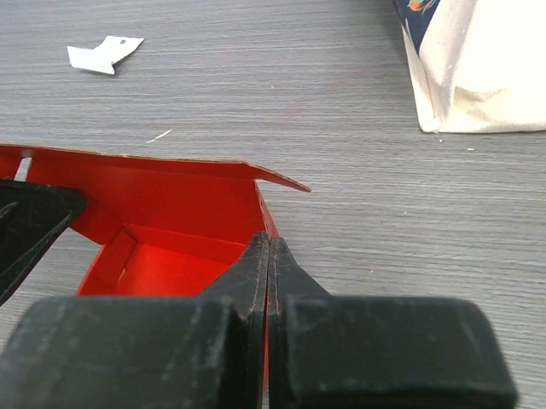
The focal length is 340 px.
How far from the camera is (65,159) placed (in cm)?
15.3

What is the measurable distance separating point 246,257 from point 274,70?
0.828 ft

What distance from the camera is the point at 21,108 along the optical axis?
34.8cm

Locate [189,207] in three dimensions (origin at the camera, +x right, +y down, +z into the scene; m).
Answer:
(-0.044, 0.002, 0.173)

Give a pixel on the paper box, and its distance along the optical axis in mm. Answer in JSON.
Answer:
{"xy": [171, 204], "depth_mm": 175}

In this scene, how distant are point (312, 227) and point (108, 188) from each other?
13.1 centimetres

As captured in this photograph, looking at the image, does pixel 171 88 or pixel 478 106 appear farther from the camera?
pixel 171 88

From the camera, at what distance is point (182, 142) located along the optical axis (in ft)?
0.955

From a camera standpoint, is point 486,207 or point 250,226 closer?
point 250,226

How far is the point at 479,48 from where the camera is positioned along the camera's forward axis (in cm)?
20.0

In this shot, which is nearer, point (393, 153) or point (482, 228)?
point (482, 228)

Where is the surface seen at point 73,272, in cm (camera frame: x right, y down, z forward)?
(-14.8, 5.0, 24.4)

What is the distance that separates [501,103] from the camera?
22.7 centimetres

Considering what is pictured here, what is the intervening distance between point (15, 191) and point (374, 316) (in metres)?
0.175

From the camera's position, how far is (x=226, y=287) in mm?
88

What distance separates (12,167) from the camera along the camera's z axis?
0.512 feet

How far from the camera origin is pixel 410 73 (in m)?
0.289

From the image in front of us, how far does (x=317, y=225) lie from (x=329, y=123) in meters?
0.094
